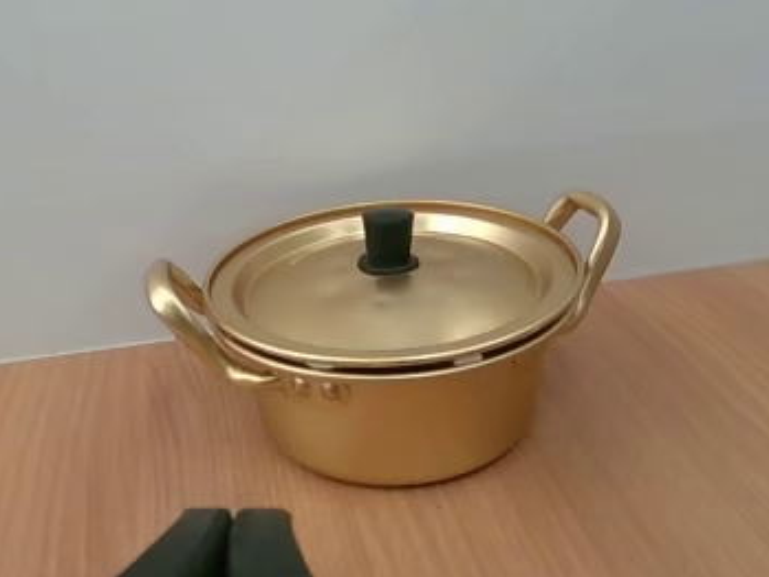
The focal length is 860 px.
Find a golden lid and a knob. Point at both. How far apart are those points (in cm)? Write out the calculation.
Golden lid: pixel (413, 282), depth: about 37.5 cm
Knob: pixel (388, 227), depth: about 37.5 cm
Offset in the image plane: about 2.6 cm
Depth offset = 37.5 - 37.5 = 0.0 cm
Straight-line distance = sqrt(offset in the image plane^2 + depth offset^2) = sqrt(2.6^2 + 0.0^2) = 2.6 cm
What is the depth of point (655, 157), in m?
0.502
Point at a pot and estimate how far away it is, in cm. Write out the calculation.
Pixel: (388, 331)
Opposite edges: (379, 206), (396, 485)
Size in pixels = sqrt((396 - 379)^2 + (485 - 206)^2) = 280 px
Real size: about 12.2 cm
Depth = focal length * real size / size in pixels = 860 * 12.2 / 280 = 37.5 cm
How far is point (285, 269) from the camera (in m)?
0.408
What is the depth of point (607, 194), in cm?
50.9
